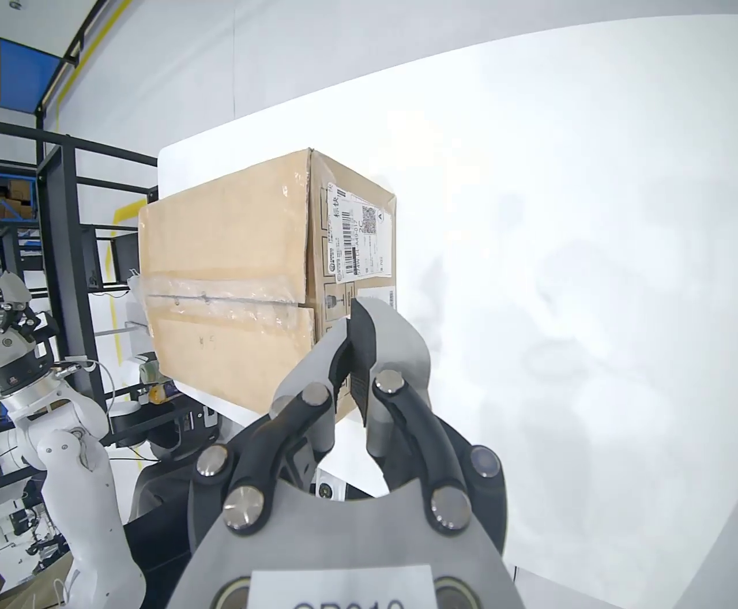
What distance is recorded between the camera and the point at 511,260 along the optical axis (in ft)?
0.946

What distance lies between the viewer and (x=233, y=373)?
29.4 cm

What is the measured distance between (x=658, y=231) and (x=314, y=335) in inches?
12.32

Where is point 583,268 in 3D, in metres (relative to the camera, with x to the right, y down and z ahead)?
(0.214, -0.036, 0.256)

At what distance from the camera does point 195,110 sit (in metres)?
1.539

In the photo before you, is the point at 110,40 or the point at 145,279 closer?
the point at 145,279

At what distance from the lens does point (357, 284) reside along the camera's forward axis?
285mm

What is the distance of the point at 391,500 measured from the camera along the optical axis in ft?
0.197

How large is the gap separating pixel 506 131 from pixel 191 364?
440 millimetres

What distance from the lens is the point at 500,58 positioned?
0.855 feet

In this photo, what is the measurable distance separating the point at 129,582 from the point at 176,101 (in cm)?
224.5

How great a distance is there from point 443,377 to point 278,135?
0.439m

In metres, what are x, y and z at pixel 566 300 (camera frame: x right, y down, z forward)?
(0.204, -0.005, 0.267)

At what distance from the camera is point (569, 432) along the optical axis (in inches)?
11.02

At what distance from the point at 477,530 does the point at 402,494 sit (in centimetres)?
1.6

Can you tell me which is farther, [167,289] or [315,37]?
[315,37]

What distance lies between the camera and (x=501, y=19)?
0.738 meters

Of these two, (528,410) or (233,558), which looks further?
(528,410)

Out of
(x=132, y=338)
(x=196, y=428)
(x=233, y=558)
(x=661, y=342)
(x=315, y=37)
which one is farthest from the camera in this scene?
(x=132, y=338)

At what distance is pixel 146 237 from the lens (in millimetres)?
360

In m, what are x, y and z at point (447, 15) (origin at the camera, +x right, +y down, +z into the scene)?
(0.284, -0.942, 0.814)

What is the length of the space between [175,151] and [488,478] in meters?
0.792

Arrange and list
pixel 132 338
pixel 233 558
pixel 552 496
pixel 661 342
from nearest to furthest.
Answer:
pixel 233 558 → pixel 661 342 → pixel 552 496 → pixel 132 338
